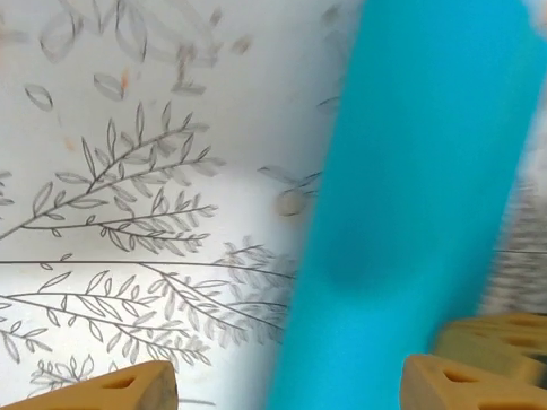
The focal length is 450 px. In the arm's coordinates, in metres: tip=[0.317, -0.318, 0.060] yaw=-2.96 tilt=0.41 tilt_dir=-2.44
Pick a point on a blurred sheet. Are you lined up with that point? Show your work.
Blurred sheet: pixel (419, 201)
Going straight down, the gripper lands at: (235, 297)
Offset right in the image ≈ 0.057 m
Offset up in the image ≈ 0.026 m
Image right, in the arm's axes = (cos(yaw), sin(yaw)) = (cos(-2.96), sin(-2.96)) = (-0.984, -0.181)
Image up, in the arm's axes = (-sin(yaw), cos(yaw)) = (0.181, -0.984)
Move = offset right · image right + offset up · image up = 0.057 · (-0.984, -0.181) + 0.026 · (0.181, -0.984) = (-0.051, -0.036) m
Goal = tip + move = (0.317, -0.318) + (-0.051, -0.036) = (0.266, -0.354) m
Length of the move = √((-0.051)² + (-0.036)²) = 0.062 m
Lined up (within 0.02 m)? 0.062 ≥ 0.02, so no
